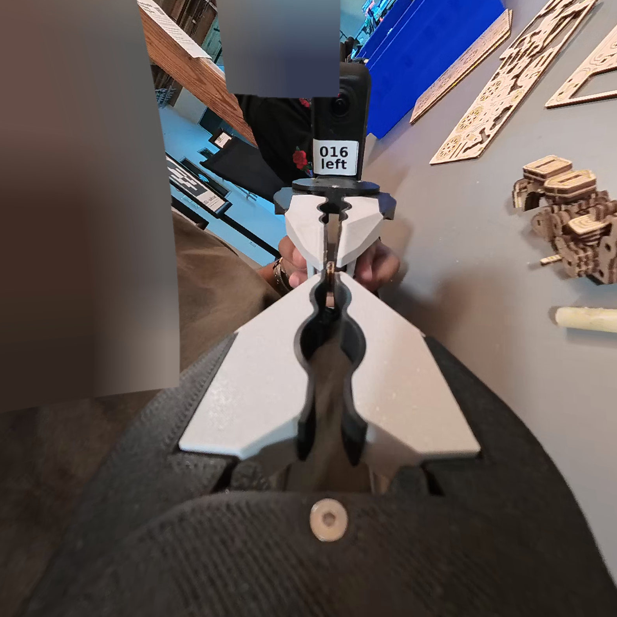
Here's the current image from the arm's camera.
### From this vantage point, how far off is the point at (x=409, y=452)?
6.3 centimeters.

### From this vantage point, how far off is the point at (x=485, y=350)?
17.0 centimeters.

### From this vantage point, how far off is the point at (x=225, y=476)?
6.2 centimeters.

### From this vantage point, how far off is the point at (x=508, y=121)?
27.5 centimeters.

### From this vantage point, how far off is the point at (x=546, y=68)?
26.9 centimeters.

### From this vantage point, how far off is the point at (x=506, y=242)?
20.0 centimeters.

